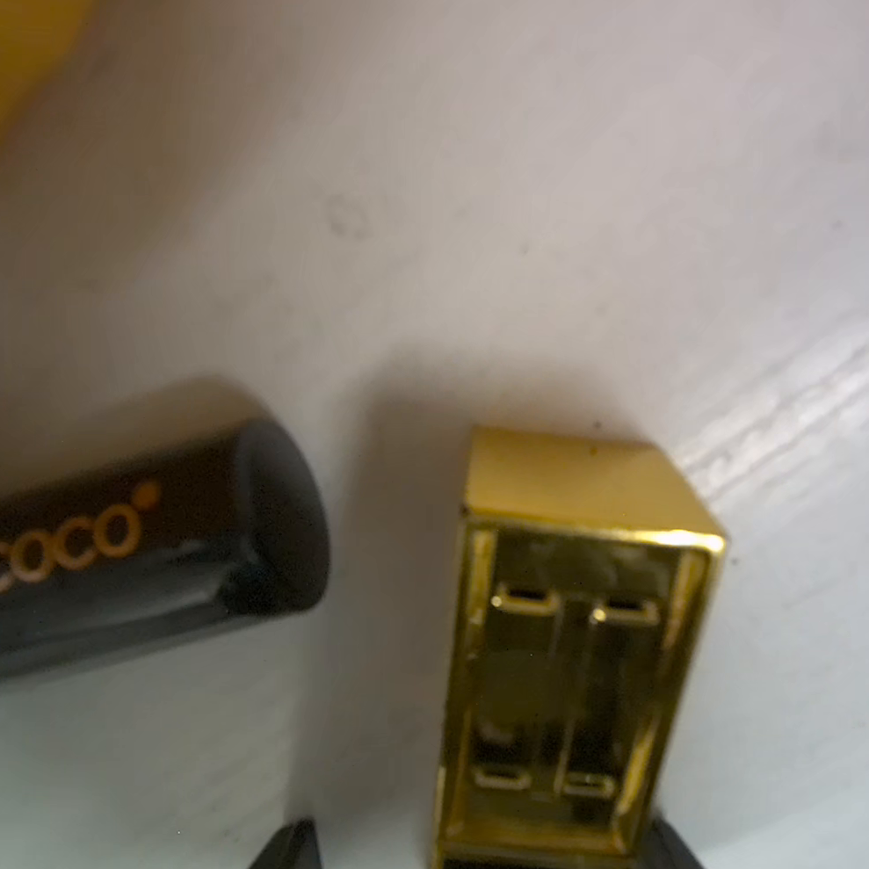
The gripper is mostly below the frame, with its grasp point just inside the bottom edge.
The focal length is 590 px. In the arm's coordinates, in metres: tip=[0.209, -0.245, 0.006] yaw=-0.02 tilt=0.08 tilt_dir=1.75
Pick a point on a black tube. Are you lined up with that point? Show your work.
Black tube: at (21, 602)
Going straight down, the gripper lands at: (490, 852)
Gap right in the picture ≈ -0.044 m
Gap up in the picture ≈ 0.054 m
Picture right, in the arm's axes = (cos(yaw), sin(yaw)) = (cos(-0.02), sin(-0.02)) = (1.000, -0.020)
Picture up, in the arm's axes = (-sin(yaw), cos(yaw)) = (0.020, 1.000)
Move = gap right · picture right + gap up · picture up = -0.044 · (1.000, -0.020) + 0.054 · (0.020, 1.000) = (-0.043, 0.055) m
New position = tip + move = (0.209, -0.245) + (-0.043, 0.055) = (0.166, -0.190) m
Distance to move = √((-0.043)² + 0.055²) = 0.070 m
Lined up (within 0.02 m)? 0.070 ≥ 0.02, so no
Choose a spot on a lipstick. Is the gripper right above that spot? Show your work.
Lipstick: at (569, 673)
Going straight down, the gripper lands at: (490, 852)
Gap right in the picture ≈ 0.009 m
Gap up in the picture ≈ 0.045 m
Picture right, in the arm's axes = (cos(yaw), sin(yaw)) = (cos(-0.02), sin(-0.02)) = (1.000, -0.020)
Picture up, in the arm's axes = (-sin(yaw), cos(yaw)) = (0.020, 1.000)
Move = gap right · picture right + gap up · picture up = 0.009 · (1.000, -0.020) + 0.045 · (0.020, 1.000) = (0.010, 0.045) m
New position = tip + move = (0.209, -0.245) + (0.010, 0.045) = (0.219, -0.200) m
Distance to move = √(0.010² + 0.045²) = 0.046 m
Lined up (within 0.02 m)? 0.046 ≥ 0.02, so no
